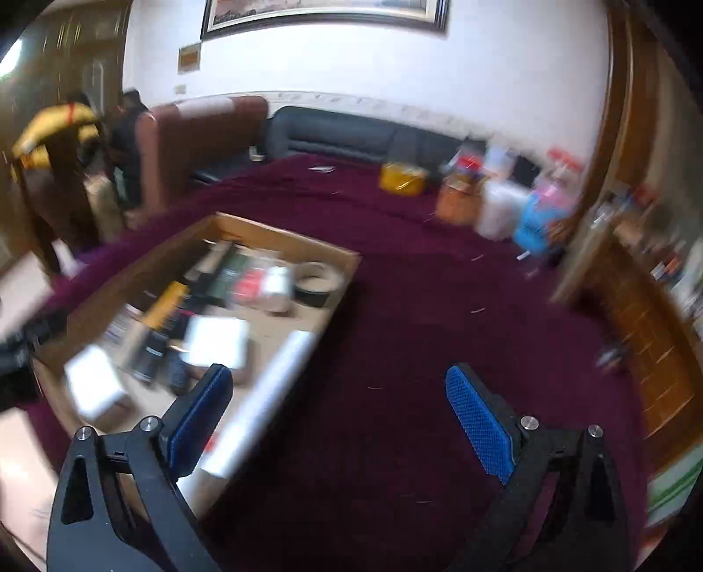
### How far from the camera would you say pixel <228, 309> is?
about 10.1 in

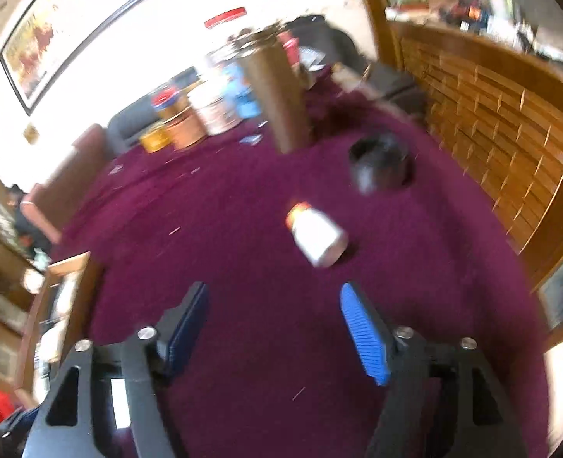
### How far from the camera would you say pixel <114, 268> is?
about 11.8 in

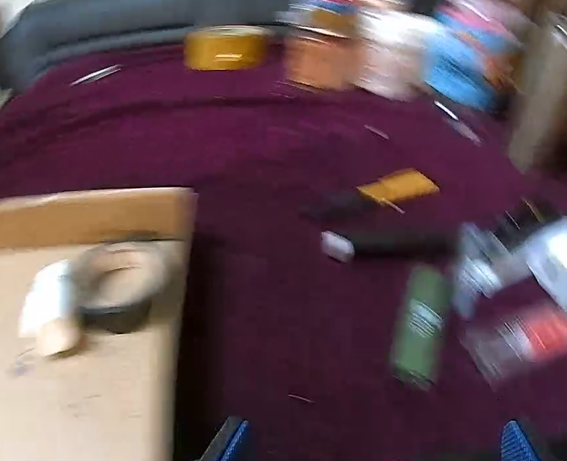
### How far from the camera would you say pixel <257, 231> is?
about 10.6 in

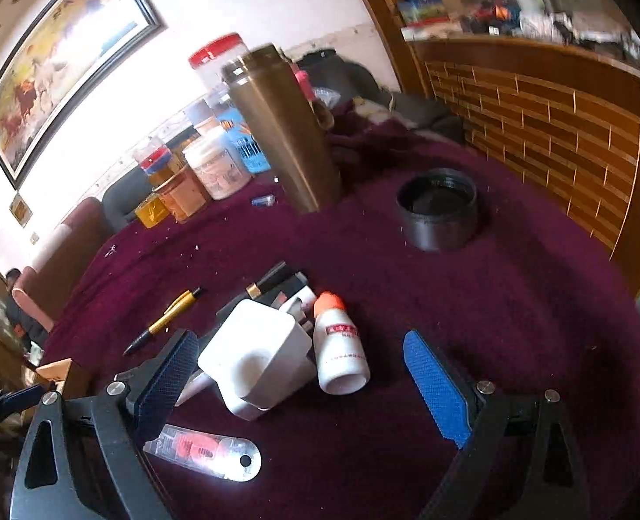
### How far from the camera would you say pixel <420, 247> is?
about 7.5 in

